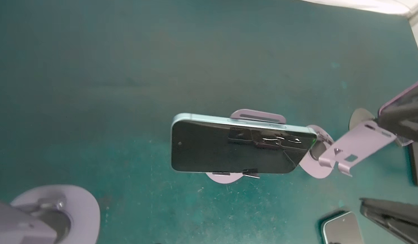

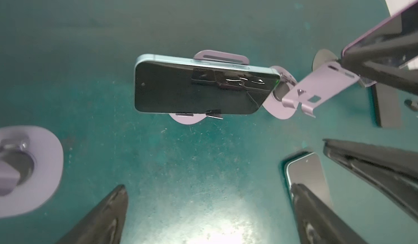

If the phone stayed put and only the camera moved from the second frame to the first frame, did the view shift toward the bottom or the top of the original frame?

the top

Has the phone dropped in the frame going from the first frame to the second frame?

no

